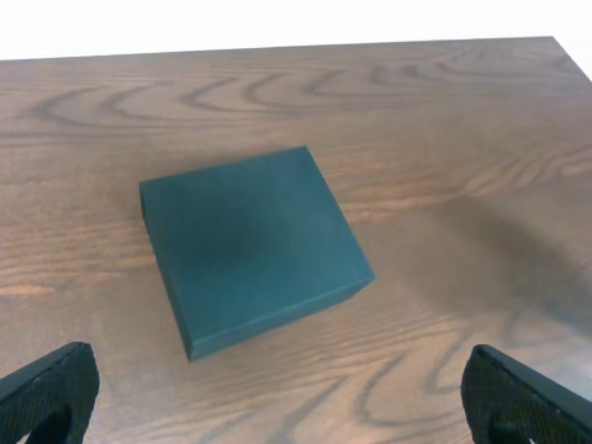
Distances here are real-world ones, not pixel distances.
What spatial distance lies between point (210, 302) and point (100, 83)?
1.277 feet

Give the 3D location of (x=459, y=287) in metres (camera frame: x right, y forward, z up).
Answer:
(0.223, 0.558, -0.090)

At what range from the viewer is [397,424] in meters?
0.451

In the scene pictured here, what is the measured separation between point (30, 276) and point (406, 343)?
0.440 metres

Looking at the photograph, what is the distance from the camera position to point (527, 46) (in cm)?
90.1

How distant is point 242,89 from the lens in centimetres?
62.3

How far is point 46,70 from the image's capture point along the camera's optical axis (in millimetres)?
543

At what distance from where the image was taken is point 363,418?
0.444 meters

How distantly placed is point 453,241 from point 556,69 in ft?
1.882

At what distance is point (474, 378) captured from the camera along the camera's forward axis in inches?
3.62

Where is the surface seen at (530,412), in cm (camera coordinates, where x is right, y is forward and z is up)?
(4.1, 7.2, -3.4)

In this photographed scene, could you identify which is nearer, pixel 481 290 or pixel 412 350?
pixel 412 350

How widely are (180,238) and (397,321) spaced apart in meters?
0.291

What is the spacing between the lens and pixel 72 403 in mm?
84

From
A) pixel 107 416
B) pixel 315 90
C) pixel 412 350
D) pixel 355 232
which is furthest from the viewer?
pixel 315 90

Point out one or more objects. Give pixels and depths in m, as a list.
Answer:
- container (250, 248): 0.403 m

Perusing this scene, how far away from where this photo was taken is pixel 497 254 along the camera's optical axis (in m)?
0.603

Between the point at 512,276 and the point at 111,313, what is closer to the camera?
the point at 111,313
